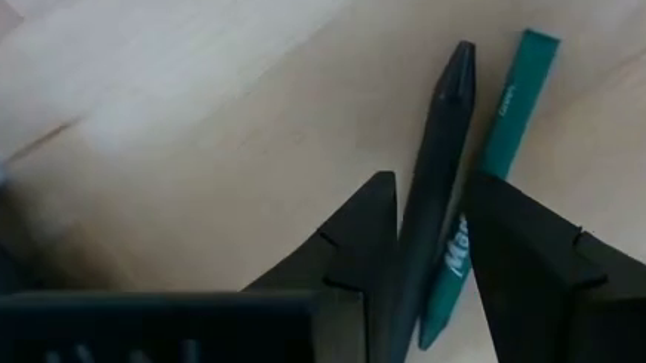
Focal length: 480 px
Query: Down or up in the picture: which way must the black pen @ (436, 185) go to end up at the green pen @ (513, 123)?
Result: up
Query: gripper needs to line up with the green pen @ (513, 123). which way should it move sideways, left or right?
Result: right
